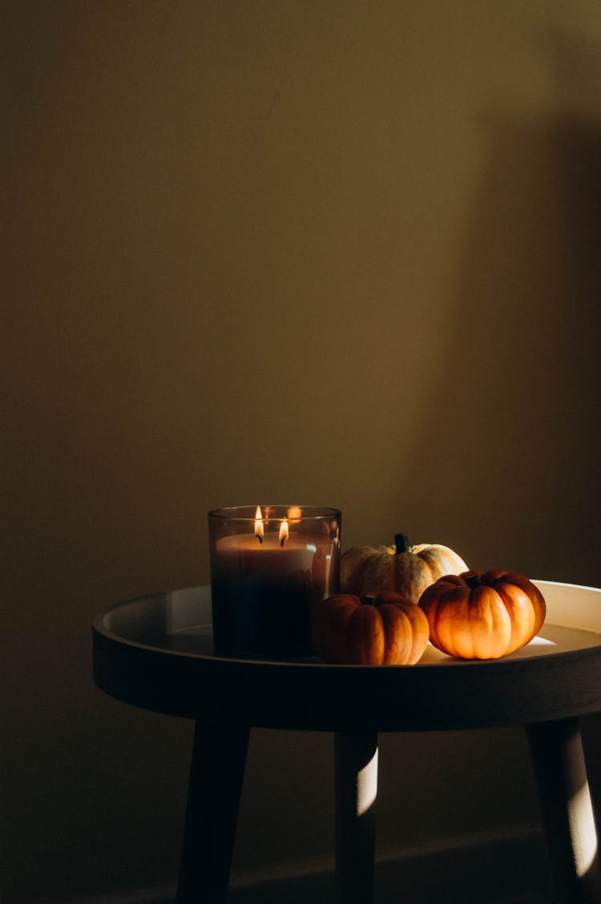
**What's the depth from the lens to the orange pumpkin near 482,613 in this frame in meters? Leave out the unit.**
0.99

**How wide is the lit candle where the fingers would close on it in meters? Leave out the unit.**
0.09

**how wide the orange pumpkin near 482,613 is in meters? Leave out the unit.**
0.09

